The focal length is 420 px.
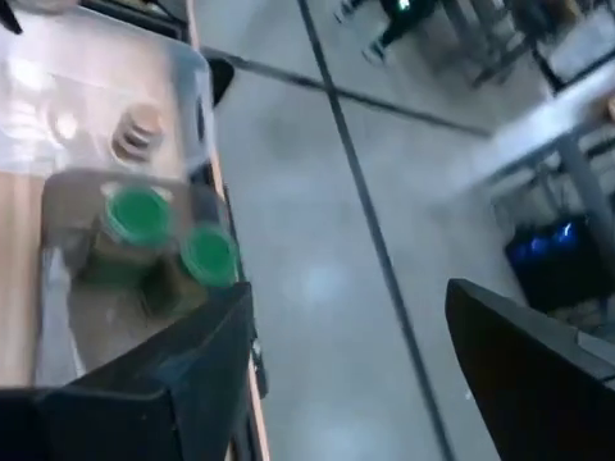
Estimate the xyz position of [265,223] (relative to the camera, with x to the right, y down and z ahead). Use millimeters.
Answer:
(-165, -28, 1641)

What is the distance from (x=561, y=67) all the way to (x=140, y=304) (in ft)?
13.790

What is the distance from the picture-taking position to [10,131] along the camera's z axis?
1.197ft

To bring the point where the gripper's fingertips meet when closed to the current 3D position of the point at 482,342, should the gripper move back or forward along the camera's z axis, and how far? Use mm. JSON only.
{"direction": "back", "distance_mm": 23}

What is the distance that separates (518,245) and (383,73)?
1399mm

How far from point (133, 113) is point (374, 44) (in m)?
2.825

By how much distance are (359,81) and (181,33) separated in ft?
7.095

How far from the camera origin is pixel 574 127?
267.5 centimetres

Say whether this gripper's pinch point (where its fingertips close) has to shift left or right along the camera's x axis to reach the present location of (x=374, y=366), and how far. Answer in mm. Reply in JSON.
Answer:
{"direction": "right", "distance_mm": 260}

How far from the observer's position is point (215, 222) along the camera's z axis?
0.376m

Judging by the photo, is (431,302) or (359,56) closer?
(431,302)

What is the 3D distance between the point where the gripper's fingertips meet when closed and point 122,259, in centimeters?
24.3

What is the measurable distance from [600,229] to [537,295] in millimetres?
491

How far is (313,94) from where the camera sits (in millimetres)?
2195

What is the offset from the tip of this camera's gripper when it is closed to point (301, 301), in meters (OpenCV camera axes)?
(-0.033, 0.252, 1.473)

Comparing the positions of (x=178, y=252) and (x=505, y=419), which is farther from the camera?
(x=178, y=252)

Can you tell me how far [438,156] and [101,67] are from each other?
2.523 meters

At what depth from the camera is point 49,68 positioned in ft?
1.347

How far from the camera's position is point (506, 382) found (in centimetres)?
7.8

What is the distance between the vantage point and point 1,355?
298 millimetres

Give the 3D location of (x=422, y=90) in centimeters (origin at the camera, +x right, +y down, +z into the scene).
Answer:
(82.6, -101.1, 297.3)

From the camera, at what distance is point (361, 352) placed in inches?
64.96

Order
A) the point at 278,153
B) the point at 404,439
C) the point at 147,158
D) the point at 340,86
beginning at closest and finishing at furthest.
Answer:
the point at 147,158 → the point at 404,439 → the point at 278,153 → the point at 340,86

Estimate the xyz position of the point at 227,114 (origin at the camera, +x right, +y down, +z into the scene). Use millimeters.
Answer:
(-343, -496, 1773)

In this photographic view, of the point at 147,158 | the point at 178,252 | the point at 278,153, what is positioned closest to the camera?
the point at 178,252

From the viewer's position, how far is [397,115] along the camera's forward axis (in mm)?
2615

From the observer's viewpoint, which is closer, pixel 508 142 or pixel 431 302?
pixel 431 302
